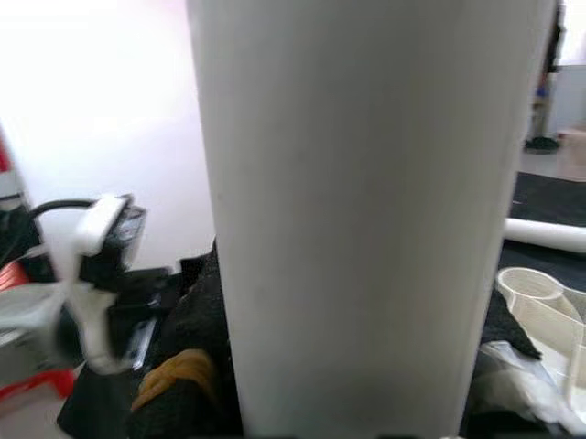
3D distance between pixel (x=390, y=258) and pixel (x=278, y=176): 2cm
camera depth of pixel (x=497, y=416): 6cm
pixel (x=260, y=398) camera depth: 6cm
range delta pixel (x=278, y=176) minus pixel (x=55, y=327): -18cm
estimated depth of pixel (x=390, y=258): 5cm
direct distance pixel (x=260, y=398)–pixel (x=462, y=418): 4cm
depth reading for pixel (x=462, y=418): 7cm
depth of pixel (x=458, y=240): 5cm
